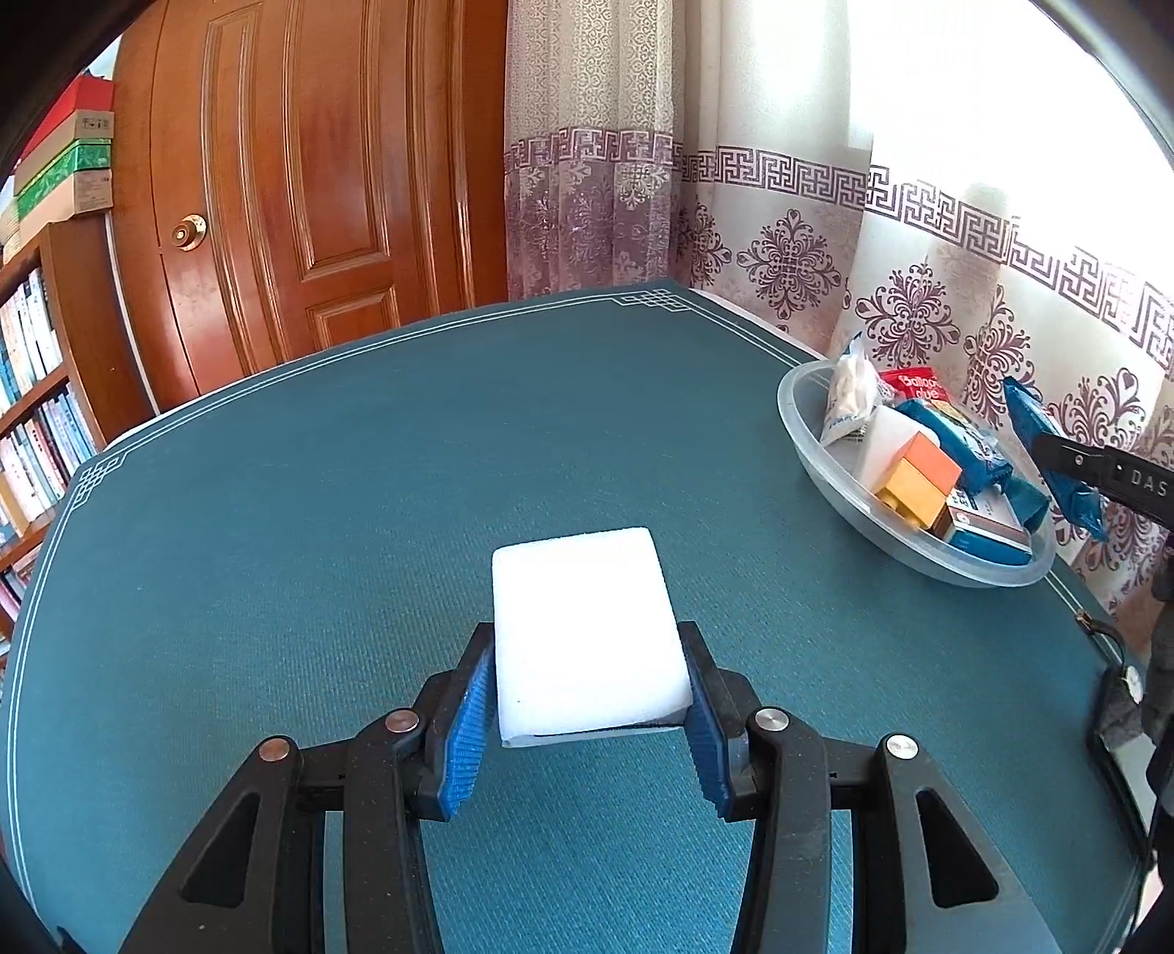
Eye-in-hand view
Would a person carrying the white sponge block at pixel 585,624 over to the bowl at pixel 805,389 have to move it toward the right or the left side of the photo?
right
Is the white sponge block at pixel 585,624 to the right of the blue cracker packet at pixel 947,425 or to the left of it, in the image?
left
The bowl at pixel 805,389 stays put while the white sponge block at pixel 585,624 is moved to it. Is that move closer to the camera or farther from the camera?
farther
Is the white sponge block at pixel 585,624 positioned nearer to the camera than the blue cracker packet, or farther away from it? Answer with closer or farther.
closer
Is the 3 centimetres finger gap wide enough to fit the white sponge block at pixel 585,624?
no
